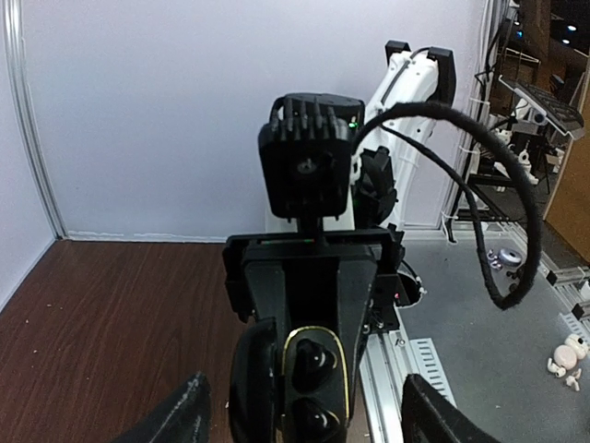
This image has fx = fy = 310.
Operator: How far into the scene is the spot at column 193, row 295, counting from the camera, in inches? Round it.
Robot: 20 in
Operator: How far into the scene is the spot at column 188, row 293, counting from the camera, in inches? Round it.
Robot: 21 in
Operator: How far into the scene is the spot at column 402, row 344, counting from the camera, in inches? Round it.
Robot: 17 in
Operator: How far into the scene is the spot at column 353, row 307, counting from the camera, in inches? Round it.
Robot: 5 in
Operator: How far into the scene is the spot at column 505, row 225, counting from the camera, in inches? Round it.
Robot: 30 in
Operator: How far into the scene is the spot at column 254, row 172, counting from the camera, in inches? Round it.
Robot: 25 in
